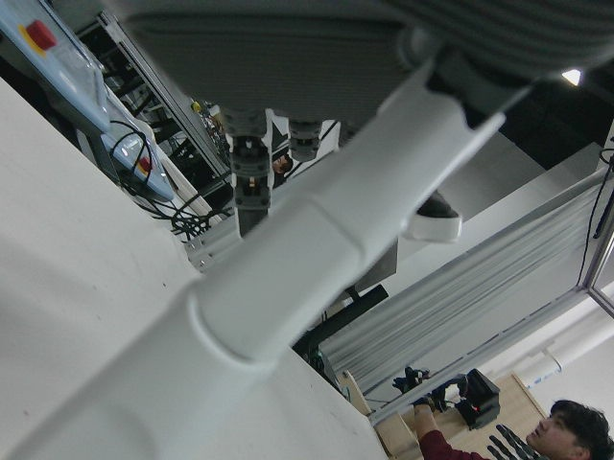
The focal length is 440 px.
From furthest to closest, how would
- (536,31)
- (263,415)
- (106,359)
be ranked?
(263,415) > (106,359) > (536,31)

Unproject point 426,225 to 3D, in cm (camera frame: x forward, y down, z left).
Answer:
(17.6, -0.1, -4.7)

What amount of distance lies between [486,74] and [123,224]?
448mm

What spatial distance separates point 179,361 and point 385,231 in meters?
0.04

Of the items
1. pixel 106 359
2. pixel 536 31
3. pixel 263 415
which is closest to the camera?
pixel 536 31

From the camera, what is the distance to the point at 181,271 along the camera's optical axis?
22.35 inches

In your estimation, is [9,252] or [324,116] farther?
[9,252]

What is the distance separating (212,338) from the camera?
6.5 cm

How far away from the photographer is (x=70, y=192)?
0.39 metres

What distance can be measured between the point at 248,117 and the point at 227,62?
4.9cm

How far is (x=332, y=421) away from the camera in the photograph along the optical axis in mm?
931

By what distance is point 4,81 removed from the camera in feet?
1.31

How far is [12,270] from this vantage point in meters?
0.26

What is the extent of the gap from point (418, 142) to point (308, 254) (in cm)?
2.6

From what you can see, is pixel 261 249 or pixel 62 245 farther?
pixel 62 245

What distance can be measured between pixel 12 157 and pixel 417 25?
0.35m

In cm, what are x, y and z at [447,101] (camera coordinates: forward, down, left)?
(7.4, -2.1, -2.3)

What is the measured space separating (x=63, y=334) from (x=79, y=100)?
35.1cm

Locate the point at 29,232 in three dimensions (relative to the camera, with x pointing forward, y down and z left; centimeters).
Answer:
(29.6, 0.3, 18.7)

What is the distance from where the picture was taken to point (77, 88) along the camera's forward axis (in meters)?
0.55

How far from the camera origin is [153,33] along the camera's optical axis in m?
0.09

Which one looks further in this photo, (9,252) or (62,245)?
(62,245)

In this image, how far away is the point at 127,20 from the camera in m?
0.09
